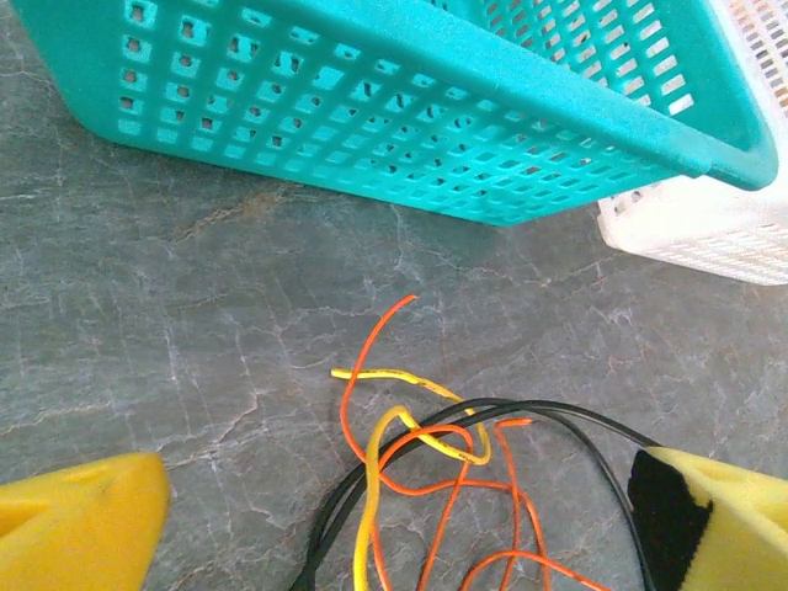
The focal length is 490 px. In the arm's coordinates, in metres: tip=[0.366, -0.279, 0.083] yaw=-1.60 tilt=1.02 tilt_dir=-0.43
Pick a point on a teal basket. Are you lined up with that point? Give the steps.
Teal basket: at (165, 70)
Where the gripper would land if lowered straight down: (274, 496)
Offset right in the image ≈ -0.057 m
Offset up in the image ≈ 0.091 m
Image right, in the arm's axes = (cos(yaw), sin(yaw)) = (cos(-1.60), sin(-1.60)) = (-0.029, -1.000)
Image up, in the arm's axes = (-sin(yaw), cos(yaw)) = (1.000, -0.029)
Move = offset right * image right + offset up * image up = -0.057 * (-0.029, -1.000) + 0.091 * (1.000, -0.029) = (0.093, 0.054) m
Goal = tip + move = (0.366, -0.279) + (0.093, 0.054) = (0.459, -0.225) m
Length of the move = sqrt(0.093^2 + 0.054^2) = 0.108 m
Lined up (within 0.02 m)? 0.108 >= 0.02, so no
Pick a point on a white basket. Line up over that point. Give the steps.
White basket: at (704, 224)
Where the gripper would land if lowered straight down: (274, 496)
Offset right in the image ≈ 0.185 m
Offset up in the image ≈ 0.125 m
Image right, in the arm's axes = (cos(yaw), sin(yaw)) = (cos(-1.60), sin(-1.60)) = (-0.029, -1.000)
Image up, in the arm's axes = (-sin(yaw), cos(yaw)) = (1.000, -0.029)
Move = offset right * image right + offset up * image up = 0.185 * (-0.029, -1.000) + 0.125 * (1.000, -0.029) = (0.120, -0.189) m
Goal = tip + move = (0.366, -0.279) + (0.120, -0.189) = (0.486, -0.468) m
Length of the move = sqrt(0.120^2 + (-0.189)^2) = 0.224 m
Lined up before moving (within 0.02 m)? 0.224 >= 0.02, so no
